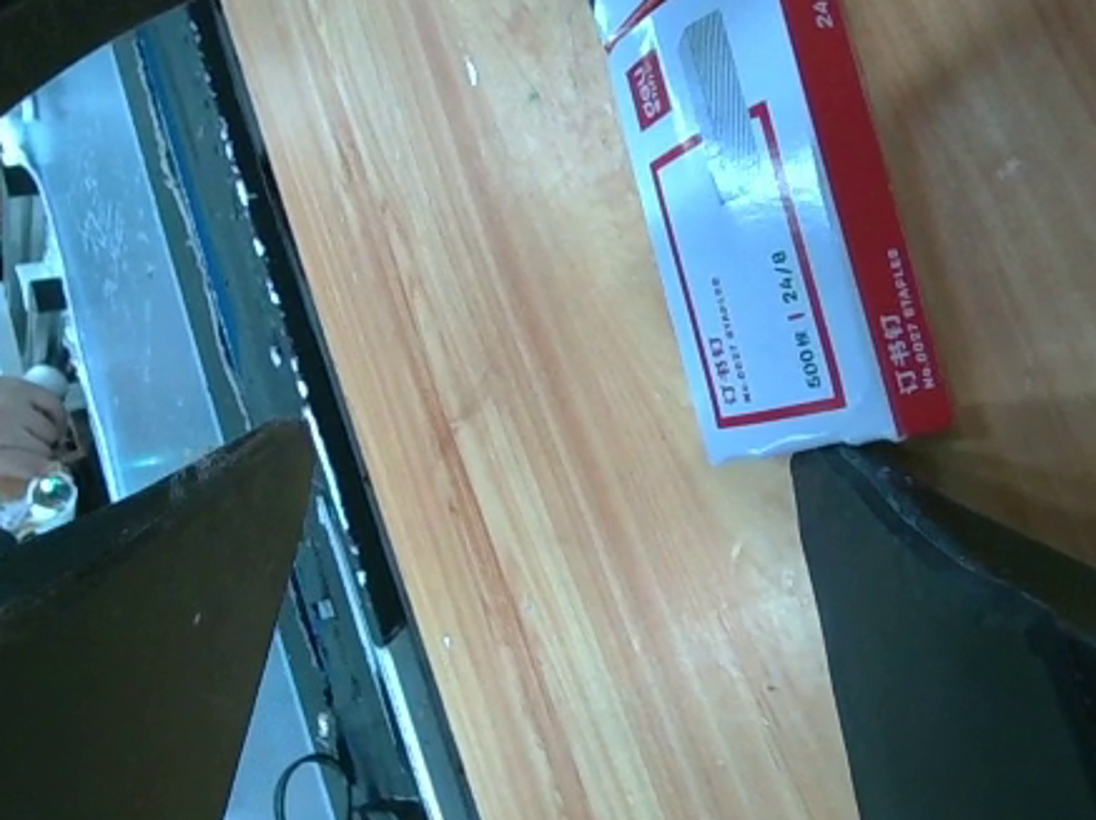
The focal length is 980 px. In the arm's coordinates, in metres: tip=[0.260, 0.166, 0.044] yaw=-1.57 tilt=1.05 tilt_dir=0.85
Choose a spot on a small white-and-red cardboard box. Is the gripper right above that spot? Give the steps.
Small white-and-red cardboard box: at (746, 119)
Spot straight below the gripper: (716, 401)
Gap right in the picture: about 0.017 m
Gap up in the picture: about 0.049 m
Picture right, in the arm's axes = (cos(yaw), sin(yaw)) = (cos(-1.57), sin(-1.57)) = (0.001, -1.000)
Picture up, in the arm's axes = (-sin(yaw), cos(yaw)) = (1.000, 0.001)
Move = gap right * picture right + gap up * picture up = 0.017 * (0.001, -1.000) + 0.049 * (1.000, 0.001) = (0.049, -0.017) m
Target = tip + move = (0.260, 0.166) + (0.049, -0.017) = (0.309, 0.149) m
Distance to move = sqrt(0.049^2 + (-0.017)^2) = 0.052 m
Lined up (within 0.02 m)? 0.052 >= 0.02, so no
